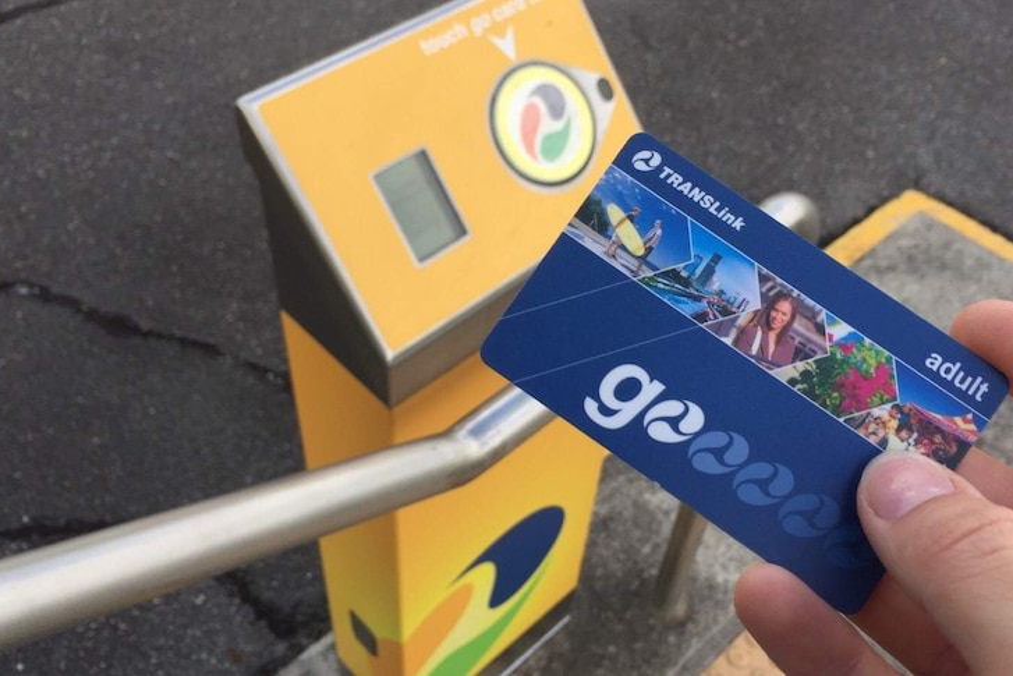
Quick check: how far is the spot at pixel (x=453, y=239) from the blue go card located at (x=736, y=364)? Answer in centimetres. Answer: 8.9 centimetres
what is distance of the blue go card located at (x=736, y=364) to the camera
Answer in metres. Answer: 0.283 metres
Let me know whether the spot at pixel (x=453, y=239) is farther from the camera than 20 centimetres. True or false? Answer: True
